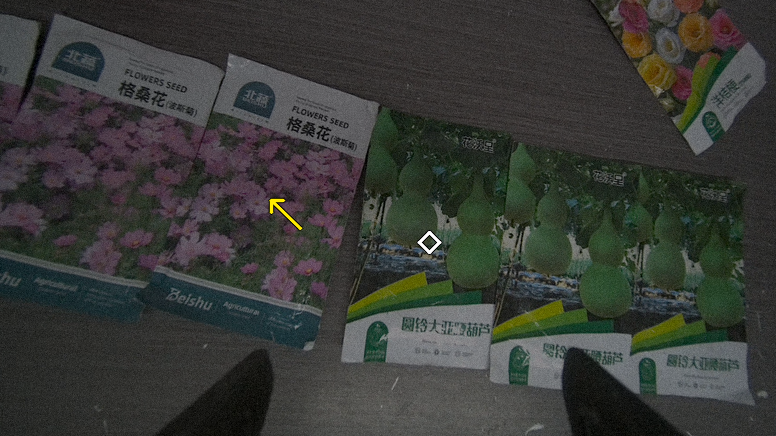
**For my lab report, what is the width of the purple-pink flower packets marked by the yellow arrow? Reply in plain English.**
11.0 cm, roughly.

